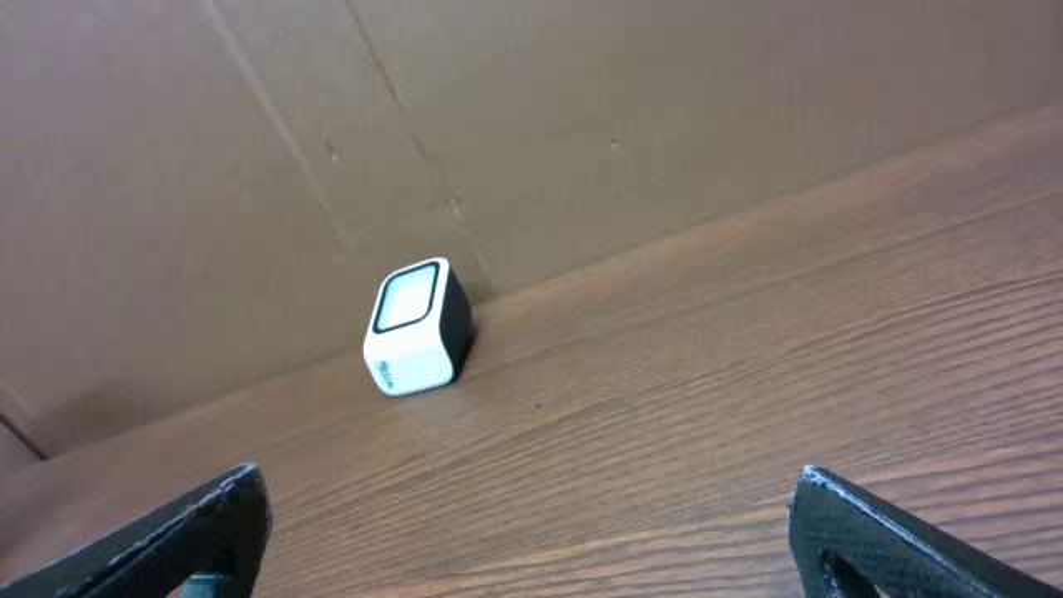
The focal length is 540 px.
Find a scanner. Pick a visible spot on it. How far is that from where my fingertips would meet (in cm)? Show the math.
Where the fingertips would meet: at (525, 494), depth ≈ 9.5 cm
Scanner: at (416, 326), depth ≈ 51.9 cm
Forward = object depth - fingertip depth = 51.9 - 9.5 = 42.4 cm
Right of the fingertips ≈ -10.6 cm
Down from the fingertips ≈ -0.6 cm
Distance = sqrt(forward^2 + right^2 + down^2) = sqrt(42.4^2 + (-10.6)^2 + (-0.6)^2) = 43.7 cm
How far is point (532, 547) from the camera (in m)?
0.319
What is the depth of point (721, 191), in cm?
58.3
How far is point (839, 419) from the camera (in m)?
0.305
